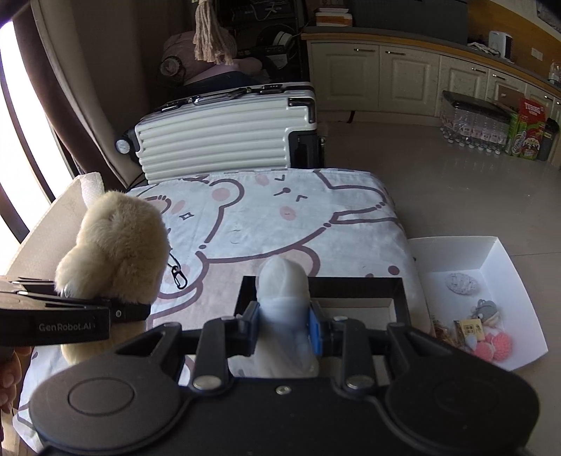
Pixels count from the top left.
Query: How much distance lies between point x=321, y=190 and point x=86, y=90, point to point, in cm? Round it. Reply in plain English.
Result: I get 65cm.
Query: Check whether the camera can see a white tray.
Result: yes
Query: Where along the depth axis is point x=344, y=136, counting from the camera, in cm? Round it. Reply in plain English.
Result: Maybe 117cm.
Query: Point to a bear-print cloth, then give the depth in cm.
Result: x=281, y=218, 50cm
Query: open black box visible?
Result: yes
Query: At which pixel can you see a white ribbed suitcase, and how far away, in cm?
Result: x=224, y=140, 58cm
